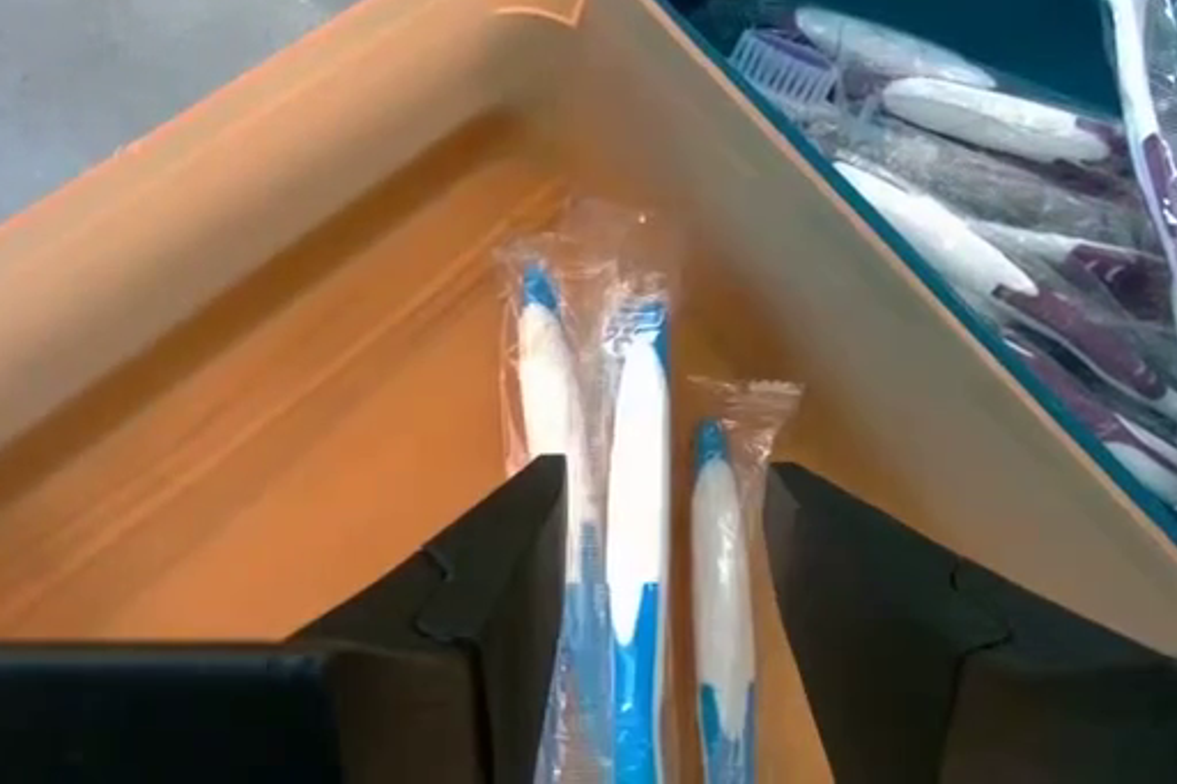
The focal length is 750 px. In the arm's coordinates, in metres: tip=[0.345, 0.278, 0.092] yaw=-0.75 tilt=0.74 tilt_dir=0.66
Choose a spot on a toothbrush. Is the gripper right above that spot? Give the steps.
Toothbrush: pixel (640, 412)
Spot straight below the gripper: (633, 542)
Error right in the picture ≈ 0.002 m
Error up in the picture ≈ 0.025 m
Picture right, in the arm's axes = (cos(yaw), sin(yaw)) = (cos(-0.75), sin(-0.75)) = (0.732, -0.682)
Picture up, in the arm's axes = (-sin(yaw), cos(yaw)) = (0.682, 0.732)
Move = error right * picture right + error up * picture up = 0.002 * (0.732, -0.682) + 0.025 * (0.682, 0.732) = (0.019, 0.017) m
Goal = tip + move = (0.345, 0.278) + (0.019, 0.017) = (0.364, 0.295) m
Length of the move = sqrt(0.019^2 + 0.017^2) = 0.025 m
Lined up (within 0.02 m)? 0.025 >= 0.02, so no
